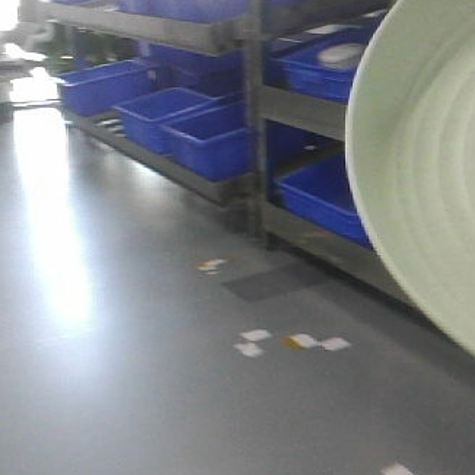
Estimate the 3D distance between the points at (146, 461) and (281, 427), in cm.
32.4
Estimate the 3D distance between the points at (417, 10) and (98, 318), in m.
1.929
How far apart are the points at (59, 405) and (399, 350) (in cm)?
87.6
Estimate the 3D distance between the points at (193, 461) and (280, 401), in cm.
29.1
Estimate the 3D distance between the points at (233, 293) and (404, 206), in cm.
200.0
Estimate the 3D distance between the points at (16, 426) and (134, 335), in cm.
46.9
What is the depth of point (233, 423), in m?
1.626
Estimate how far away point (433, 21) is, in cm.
28.9
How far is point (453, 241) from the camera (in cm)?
24.7
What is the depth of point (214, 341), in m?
1.952
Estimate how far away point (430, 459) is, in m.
1.491
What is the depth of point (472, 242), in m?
0.245
